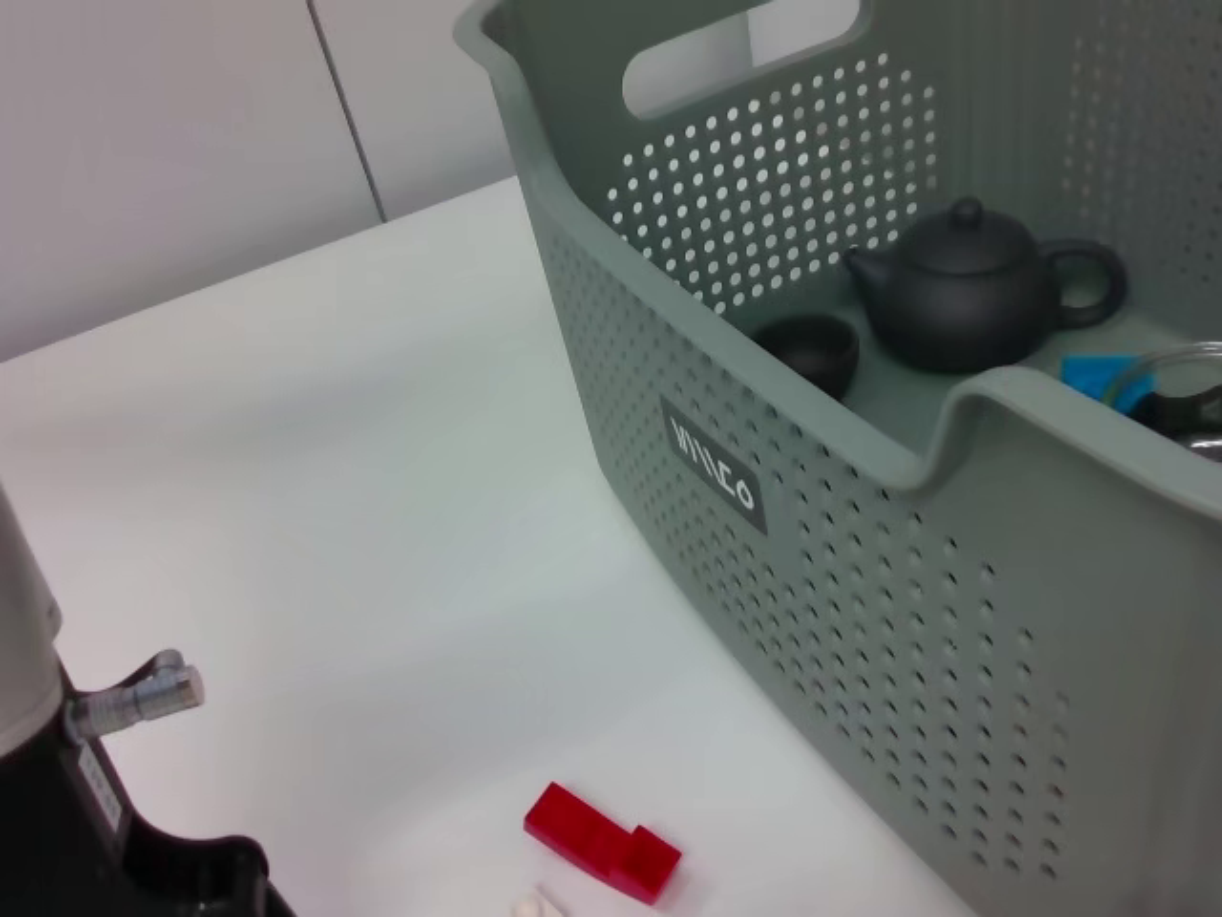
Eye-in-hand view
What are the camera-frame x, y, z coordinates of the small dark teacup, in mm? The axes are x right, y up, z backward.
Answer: (81, 51, -510)
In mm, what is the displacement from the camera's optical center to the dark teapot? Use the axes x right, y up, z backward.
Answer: (145, 75, -481)
